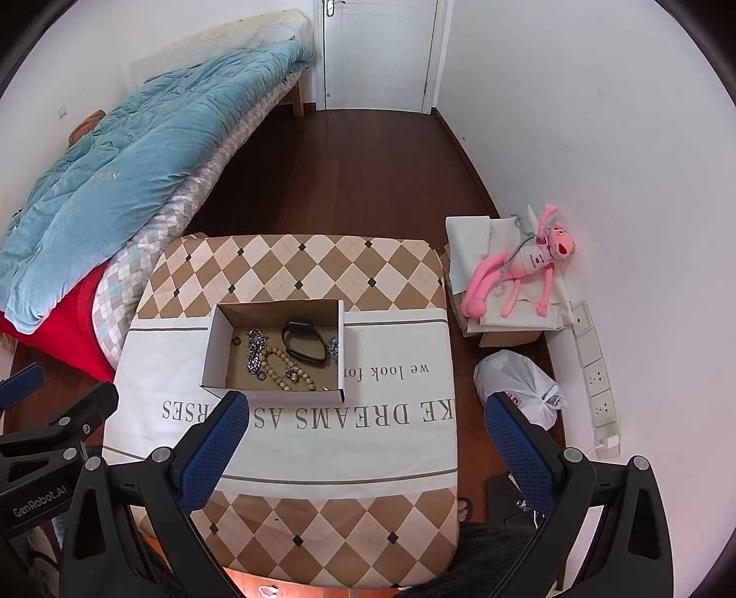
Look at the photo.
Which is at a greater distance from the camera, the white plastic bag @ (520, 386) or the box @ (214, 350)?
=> the white plastic bag
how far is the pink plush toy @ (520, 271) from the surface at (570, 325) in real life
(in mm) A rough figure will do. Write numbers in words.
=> two hundred thirty-three millimetres
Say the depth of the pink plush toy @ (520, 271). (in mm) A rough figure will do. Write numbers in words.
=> seven hundred sixty-eight millimetres
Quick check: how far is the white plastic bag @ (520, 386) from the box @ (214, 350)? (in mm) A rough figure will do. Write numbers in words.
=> seven hundred twenty-four millimetres
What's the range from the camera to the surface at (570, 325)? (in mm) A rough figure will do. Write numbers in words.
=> six hundred ninety-two millimetres
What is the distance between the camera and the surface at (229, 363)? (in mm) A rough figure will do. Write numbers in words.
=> three hundred eighty-three millimetres
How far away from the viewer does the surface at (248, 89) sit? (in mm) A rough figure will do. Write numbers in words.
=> seven hundred seventy-four millimetres
